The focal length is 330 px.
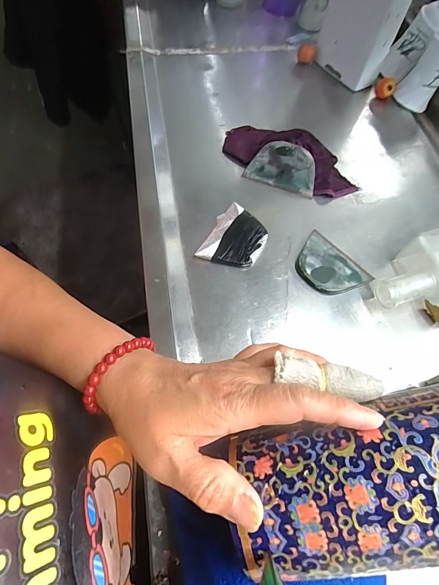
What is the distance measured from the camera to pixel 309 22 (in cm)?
63.5

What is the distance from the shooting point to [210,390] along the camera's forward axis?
187 millimetres

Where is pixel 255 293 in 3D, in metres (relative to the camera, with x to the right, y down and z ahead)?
(0.038, 0.001, 0.350)

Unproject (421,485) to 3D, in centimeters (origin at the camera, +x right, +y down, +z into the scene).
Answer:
(9.6, 9.1, 15.7)

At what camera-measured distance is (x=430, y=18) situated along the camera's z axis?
482 mm

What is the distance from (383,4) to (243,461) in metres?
0.572

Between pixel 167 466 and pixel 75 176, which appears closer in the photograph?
pixel 167 466

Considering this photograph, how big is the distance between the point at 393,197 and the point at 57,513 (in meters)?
0.473

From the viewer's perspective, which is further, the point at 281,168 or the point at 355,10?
the point at 355,10

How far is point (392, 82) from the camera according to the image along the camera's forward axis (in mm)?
507

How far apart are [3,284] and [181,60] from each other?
0.504 m

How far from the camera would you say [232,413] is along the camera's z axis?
0.178m

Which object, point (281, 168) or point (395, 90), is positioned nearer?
point (281, 168)

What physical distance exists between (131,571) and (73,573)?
10.5cm

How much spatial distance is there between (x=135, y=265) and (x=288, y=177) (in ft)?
2.805

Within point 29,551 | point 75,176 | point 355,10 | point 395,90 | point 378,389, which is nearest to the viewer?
point 29,551

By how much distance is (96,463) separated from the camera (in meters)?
0.238

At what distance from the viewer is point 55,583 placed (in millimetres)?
163

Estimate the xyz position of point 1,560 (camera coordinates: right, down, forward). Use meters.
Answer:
(-0.098, 0.120, 0.148)

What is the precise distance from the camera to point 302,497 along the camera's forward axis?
0.548 ft

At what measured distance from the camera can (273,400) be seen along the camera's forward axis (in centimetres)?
17.7

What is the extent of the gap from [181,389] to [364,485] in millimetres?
105

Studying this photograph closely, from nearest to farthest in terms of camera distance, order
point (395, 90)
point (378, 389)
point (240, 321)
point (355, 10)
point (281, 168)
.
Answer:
1. point (378, 389)
2. point (240, 321)
3. point (281, 168)
4. point (355, 10)
5. point (395, 90)
